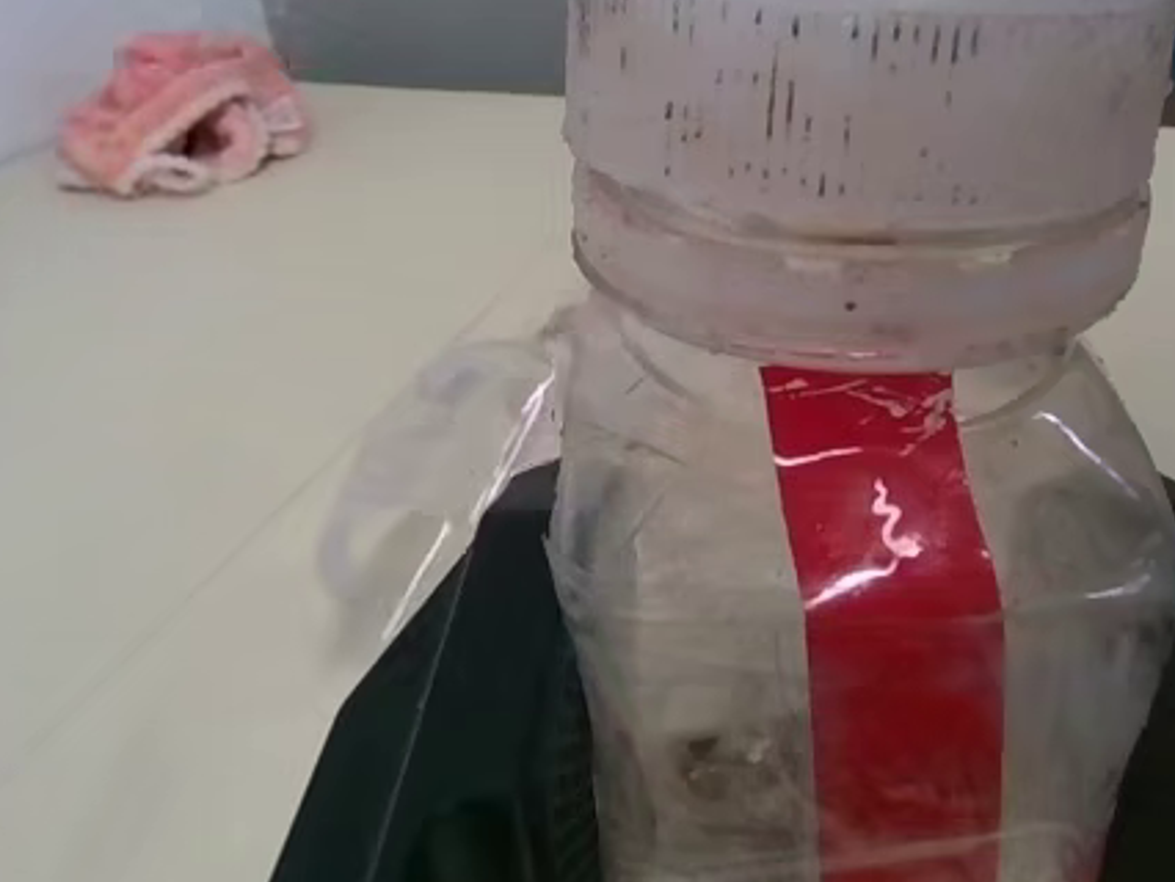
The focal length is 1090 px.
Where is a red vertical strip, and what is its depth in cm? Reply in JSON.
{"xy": [900, 591], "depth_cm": 5.9}
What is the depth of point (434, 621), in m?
0.07
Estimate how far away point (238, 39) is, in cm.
66.7
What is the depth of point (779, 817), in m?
0.07
